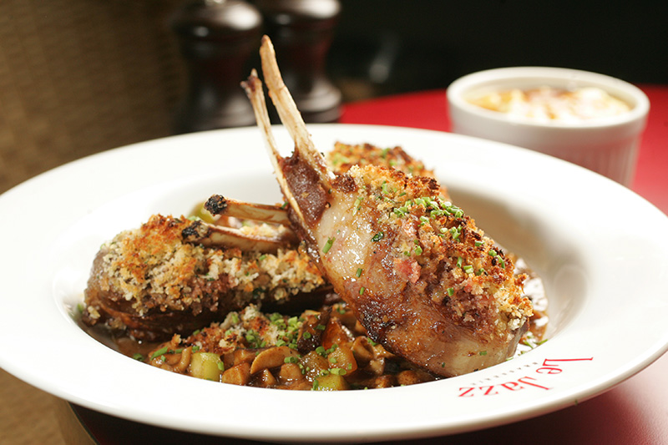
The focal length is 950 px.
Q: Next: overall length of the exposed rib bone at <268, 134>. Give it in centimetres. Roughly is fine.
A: about 7cm
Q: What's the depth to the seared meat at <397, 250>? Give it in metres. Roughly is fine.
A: about 0.29m
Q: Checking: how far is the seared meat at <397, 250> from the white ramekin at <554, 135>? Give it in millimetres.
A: about 154mm
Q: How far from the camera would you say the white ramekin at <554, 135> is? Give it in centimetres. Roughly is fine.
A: about 42cm
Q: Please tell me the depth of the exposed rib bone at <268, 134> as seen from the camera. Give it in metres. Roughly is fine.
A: about 0.34m
